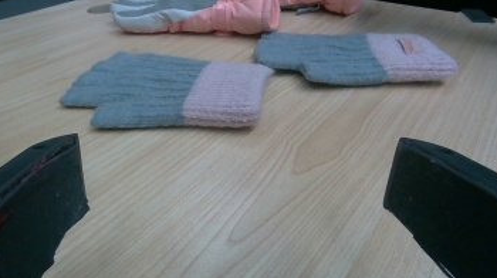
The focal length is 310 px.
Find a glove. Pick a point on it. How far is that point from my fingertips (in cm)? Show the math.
Where the fingertips would meet: at (232, 156), depth ≈ 11.4 cm
Glove: at (364, 58), depth ≈ 26.8 cm
Ahead = object depth - fingertip depth = 26.8 - 11.4 = 15.4 cm
Right of the fingertips ≈ 12.8 cm
Down from the fingertips ≈ -7.5 cm
Total distance = √(ahead² + right² + down²) = √(15.4² + 12.8² + (-7.5)²) = 21.4 cm
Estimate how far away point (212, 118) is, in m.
0.210
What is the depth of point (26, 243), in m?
0.065
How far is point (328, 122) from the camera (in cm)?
21.4
